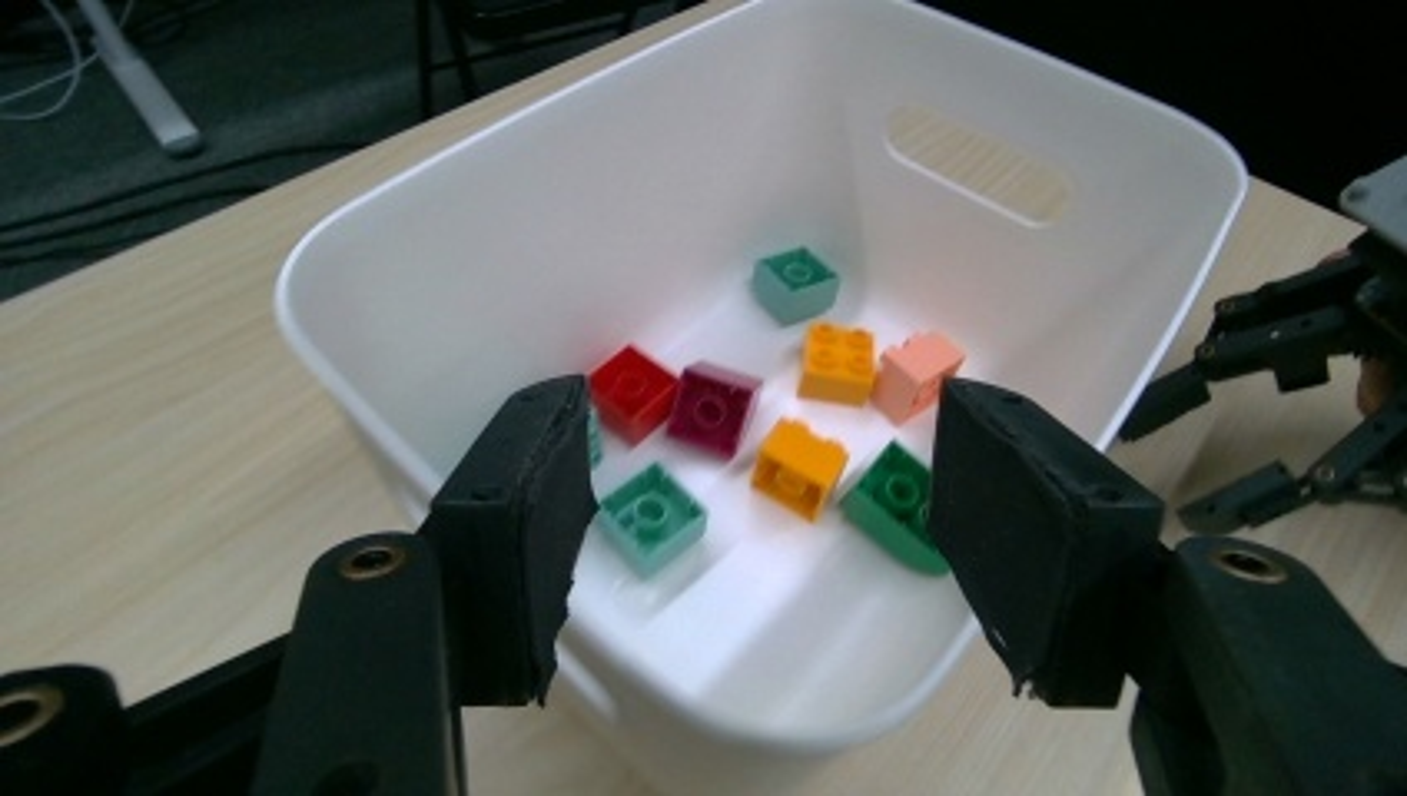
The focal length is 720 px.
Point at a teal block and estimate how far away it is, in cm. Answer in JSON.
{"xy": [652, 519], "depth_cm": 28.2}
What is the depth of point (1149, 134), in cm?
25.0
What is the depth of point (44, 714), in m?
0.052
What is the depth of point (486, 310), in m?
0.247
